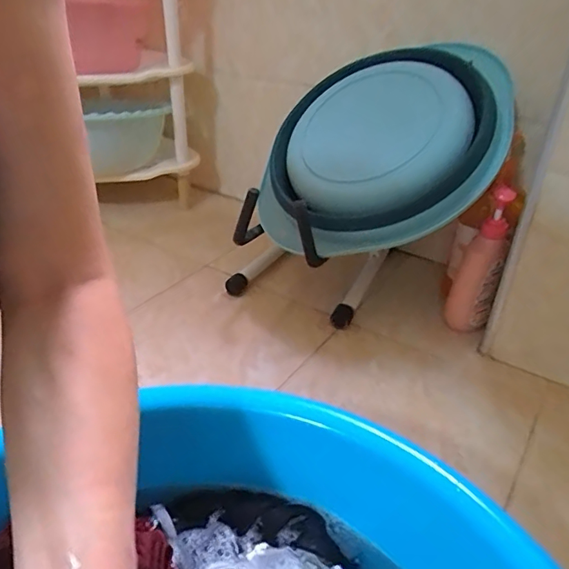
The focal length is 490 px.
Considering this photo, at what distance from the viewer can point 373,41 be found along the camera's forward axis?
0.847 m

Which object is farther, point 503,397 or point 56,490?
point 503,397

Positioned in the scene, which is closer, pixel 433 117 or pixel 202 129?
pixel 433 117

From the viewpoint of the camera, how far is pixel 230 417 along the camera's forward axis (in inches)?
16.49

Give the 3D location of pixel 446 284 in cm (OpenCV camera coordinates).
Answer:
(28.0, -0.1, 85.4)

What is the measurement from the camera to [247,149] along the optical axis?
1134mm

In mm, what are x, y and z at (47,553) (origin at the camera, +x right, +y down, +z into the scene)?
(-116, 131, 241)

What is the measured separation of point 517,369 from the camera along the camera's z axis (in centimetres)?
71.8

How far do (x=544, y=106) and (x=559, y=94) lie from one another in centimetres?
4.9

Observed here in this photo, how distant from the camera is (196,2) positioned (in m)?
1.040

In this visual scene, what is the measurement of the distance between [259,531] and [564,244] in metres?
0.502

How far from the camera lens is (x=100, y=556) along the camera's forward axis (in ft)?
0.791

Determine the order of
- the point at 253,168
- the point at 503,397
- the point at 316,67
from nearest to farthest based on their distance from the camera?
the point at 503,397, the point at 316,67, the point at 253,168

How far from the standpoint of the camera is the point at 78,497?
0.818ft

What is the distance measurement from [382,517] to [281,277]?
597mm

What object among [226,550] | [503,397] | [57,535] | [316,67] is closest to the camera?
[57,535]

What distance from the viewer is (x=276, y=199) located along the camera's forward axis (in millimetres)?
770

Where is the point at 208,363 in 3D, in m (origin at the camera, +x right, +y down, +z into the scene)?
(-0.110, 0.114, 0.710)

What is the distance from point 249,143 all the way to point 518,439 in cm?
81.5

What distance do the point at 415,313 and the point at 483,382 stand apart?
0.184m

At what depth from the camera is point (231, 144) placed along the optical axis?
3.780 feet

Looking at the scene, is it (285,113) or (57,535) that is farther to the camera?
(285,113)

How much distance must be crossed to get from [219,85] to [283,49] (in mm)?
201
